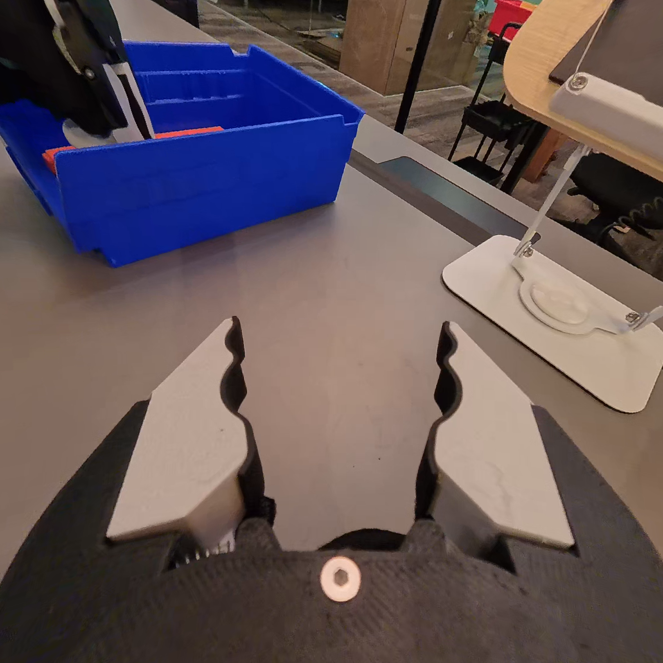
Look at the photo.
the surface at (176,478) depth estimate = 6.7 centimeters
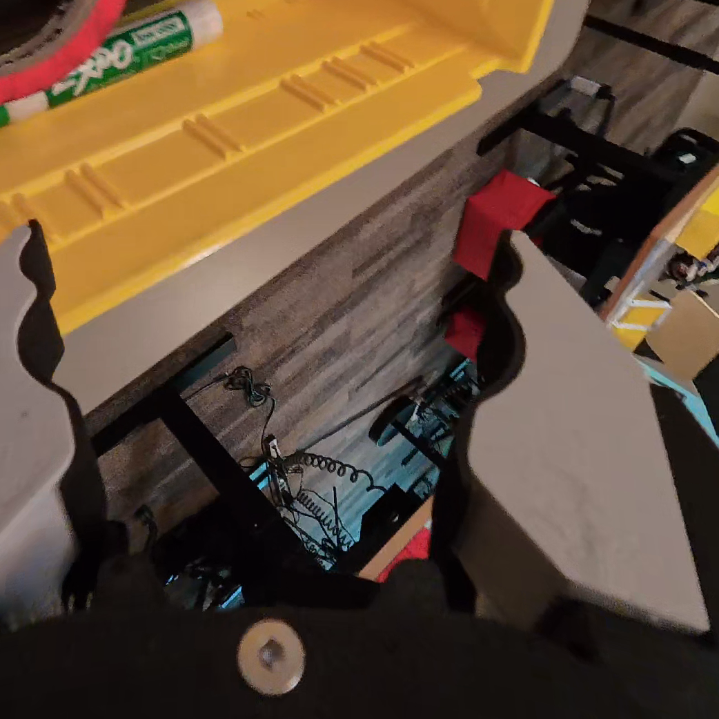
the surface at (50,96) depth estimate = 16.2 centimeters
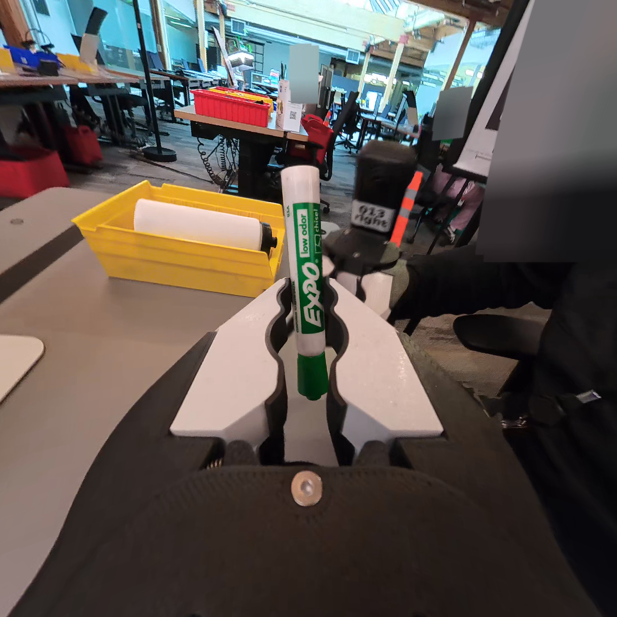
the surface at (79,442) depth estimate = 25.7 centimeters
